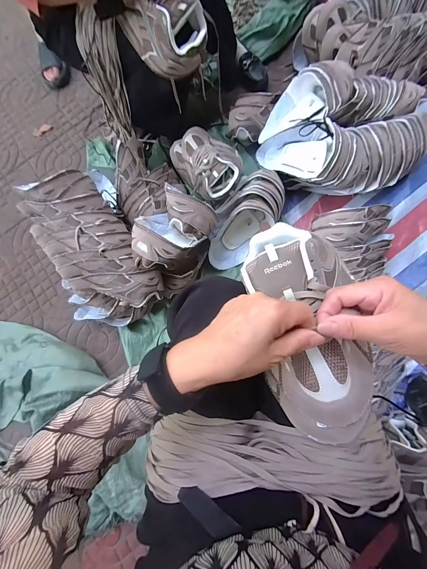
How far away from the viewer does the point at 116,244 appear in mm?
639

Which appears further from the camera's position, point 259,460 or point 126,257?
point 126,257

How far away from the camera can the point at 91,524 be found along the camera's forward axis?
65.5 cm

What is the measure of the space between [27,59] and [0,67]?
15.2 centimetres

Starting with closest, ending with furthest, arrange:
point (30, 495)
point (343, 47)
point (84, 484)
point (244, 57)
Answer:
1. point (30, 495)
2. point (84, 484)
3. point (343, 47)
4. point (244, 57)

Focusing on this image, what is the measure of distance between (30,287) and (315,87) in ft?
4.013

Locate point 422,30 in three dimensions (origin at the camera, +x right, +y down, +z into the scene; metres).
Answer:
(0.645, -0.785, 0.742)

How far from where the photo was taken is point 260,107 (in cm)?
78.3

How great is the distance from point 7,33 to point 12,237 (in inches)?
38.56

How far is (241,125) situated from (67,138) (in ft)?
2.463

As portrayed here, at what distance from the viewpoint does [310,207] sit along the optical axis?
846 mm

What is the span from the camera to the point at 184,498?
28.7 cm

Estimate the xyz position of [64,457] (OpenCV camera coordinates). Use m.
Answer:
(-0.122, 0.142, 0.197)

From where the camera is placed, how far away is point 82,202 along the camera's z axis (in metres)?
0.641

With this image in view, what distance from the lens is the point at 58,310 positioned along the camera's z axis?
912 millimetres

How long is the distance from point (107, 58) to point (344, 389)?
933mm

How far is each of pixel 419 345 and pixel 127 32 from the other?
858mm

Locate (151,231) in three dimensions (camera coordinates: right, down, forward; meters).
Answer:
(-0.150, -0.128, 0.584)

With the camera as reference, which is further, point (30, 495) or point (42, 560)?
point (30, 495)

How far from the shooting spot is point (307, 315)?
225 millimetres

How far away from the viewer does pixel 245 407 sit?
1.205 feet

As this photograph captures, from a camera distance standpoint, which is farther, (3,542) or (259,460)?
(259,460)

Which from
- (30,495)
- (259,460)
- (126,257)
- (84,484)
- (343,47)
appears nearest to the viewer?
(30,495)
